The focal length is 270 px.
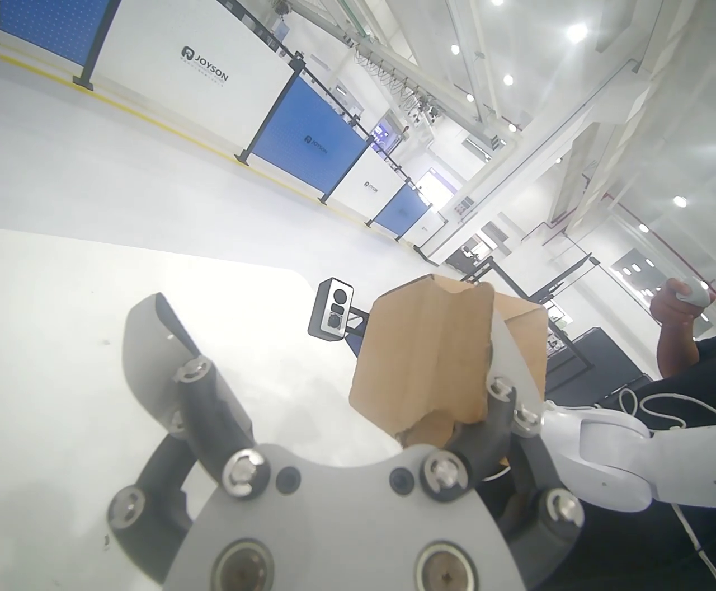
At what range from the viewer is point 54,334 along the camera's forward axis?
0.278 metres

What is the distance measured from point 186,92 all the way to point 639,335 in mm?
7954

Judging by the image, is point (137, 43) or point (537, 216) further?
point (537, 216)

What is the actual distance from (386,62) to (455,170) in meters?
2.713

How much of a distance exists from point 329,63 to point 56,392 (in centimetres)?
634.6

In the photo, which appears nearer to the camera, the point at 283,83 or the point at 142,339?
the point at 142,339

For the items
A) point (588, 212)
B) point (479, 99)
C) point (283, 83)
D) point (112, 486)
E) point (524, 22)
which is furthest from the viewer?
point (588, 212)

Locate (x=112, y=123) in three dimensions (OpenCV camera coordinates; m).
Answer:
(-1.756, -1.281, 1.857)

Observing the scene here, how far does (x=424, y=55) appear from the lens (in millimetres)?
5210

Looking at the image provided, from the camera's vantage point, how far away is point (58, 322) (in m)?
0.287

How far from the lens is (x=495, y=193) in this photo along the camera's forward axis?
5.202 metres

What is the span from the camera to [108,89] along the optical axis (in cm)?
204.7

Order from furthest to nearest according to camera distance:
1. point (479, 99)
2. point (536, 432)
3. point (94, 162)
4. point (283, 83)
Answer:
point (479, 99) → point (283, 83) → point (94, 162) → point (536, 432)

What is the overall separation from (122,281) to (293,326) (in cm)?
31.2

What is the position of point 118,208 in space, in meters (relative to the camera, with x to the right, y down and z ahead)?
(-1.258, -0.477, 1.405)

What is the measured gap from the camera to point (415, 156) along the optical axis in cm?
630.3

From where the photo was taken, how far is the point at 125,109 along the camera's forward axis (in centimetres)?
209.8

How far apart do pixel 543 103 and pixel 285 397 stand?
6.805m

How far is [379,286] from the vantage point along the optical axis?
3416 millimetres

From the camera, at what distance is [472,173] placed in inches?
236.57

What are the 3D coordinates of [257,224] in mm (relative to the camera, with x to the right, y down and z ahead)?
(-800, -627, 2358)

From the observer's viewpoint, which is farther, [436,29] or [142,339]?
[436,29]

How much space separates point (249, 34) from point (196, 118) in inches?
35.82
